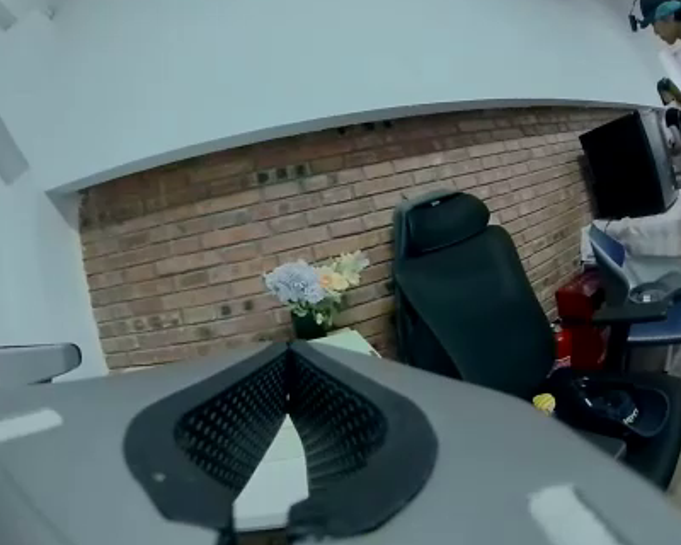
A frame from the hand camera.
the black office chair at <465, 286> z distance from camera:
76.5 cm
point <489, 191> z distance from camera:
99.7 cm
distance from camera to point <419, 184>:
92.2 cm
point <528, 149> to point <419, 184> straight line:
68.8 cm
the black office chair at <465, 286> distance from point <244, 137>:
80.0 cm
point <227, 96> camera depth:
60.0 cm
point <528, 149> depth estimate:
105.2 cm
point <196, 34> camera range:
54.0 cm
